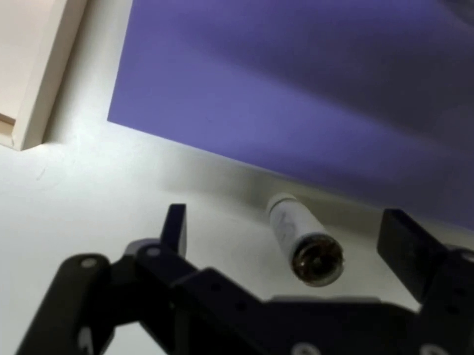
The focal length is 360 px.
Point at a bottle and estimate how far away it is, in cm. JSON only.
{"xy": [312, 250], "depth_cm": 15.4}
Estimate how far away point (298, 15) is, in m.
0.207
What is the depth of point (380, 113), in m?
0.220
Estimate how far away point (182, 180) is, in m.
0.225
